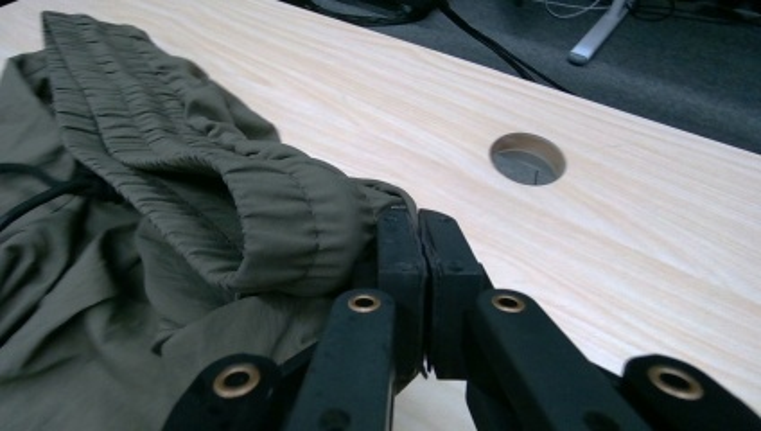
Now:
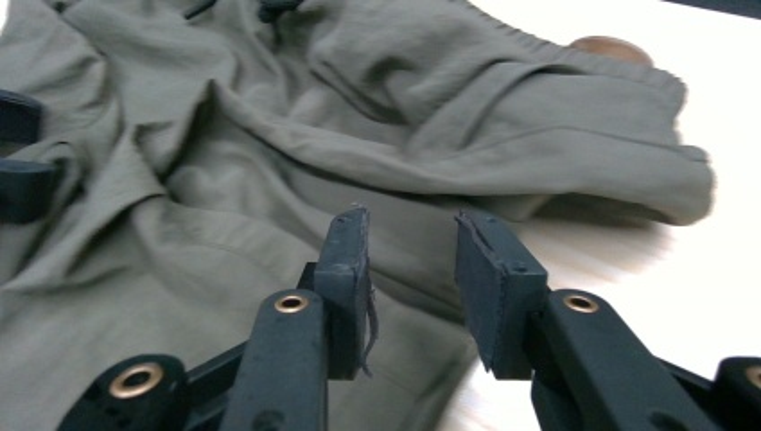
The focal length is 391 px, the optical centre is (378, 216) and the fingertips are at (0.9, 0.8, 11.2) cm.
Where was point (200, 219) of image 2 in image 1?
[145, 314]
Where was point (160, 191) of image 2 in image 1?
[113, 294]
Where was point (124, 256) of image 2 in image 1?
[75, 347]
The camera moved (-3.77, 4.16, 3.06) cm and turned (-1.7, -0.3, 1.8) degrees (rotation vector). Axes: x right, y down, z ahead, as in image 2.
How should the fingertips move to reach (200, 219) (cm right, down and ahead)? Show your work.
In image 1: (145, 314)
Lens distortion: small
With the camera's turn undone = (145, 314) rotated by (1.7, 0.3, -1.8) degrees = (152, 309)
Shift in y = 309 - 219 = 90 px
Pixels from centre = 309 - 216 = 93 px
Depth = (focal length · move down - pixels from centre · move ahead) / shift = (391 · 4.16 - 93 · 3.06) / 90 = (1626.56 - 284.58) / 90 = 1341.98 / 90 = 14.9 cm
Right of the camera = (x - centre x) · depth / focal length = (200 - 378) · 14.9 / 391 = -6.8 cm
Down from the camera = (y - centre y) · depth / focal length = (219 - 216) · 14.9 / 391 = 0.1 cm
From the fingertips = (right, down, depth) - fingertips = (-6.8, 0.1, 14.9) - (0.9, 0.8, 11.2) = (-7.7, -0.7, 3.7) cm
Between the fingers? no
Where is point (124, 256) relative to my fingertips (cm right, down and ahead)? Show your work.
In image 1: (75, 347)
Lens distortion: small
With the camera's turn undone = (75, 347) rotated by (1.7, 0.3, -1.8) degrees = (85, 343)
Shift in y = 343 - 256 = 87 px
Pixels from centre = 343 - 216 = 127 px
Depth = (focal length · move down - pixels from centre · move ahead) / shift = (391 · 4.16 - 127 · 3.06) / 87 = (1626.56 - 388.62) / 87 = 1237.94 / 87 = 14.2 cm
Right of the camera = (x - centre x) · depth / focal length = (124 - 378) · 14.2 / 391 = -9.2 cm
Down from the camera = (y - centre y) · depth / focal length = (256 - 216) · 14.2 / 391 = 1.5 cm
From the fingertips = (right, down, depth) - fingertips = (-9.2, 1.5, 14.2) - (0.9, 0.8, 11.2) = (-10.1, 0.7, 3.0) cm
Between the fingers? no
